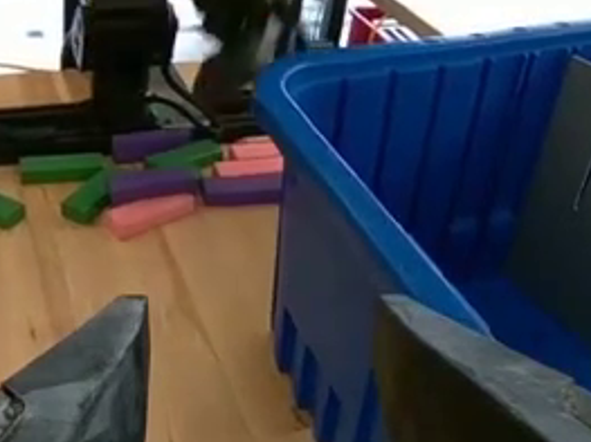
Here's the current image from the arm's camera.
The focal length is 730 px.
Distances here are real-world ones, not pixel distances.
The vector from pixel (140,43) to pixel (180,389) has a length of 30.9 centimeters.
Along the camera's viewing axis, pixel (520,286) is 58.1 centimeters out.
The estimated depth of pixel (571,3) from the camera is 114.3 centimeters.
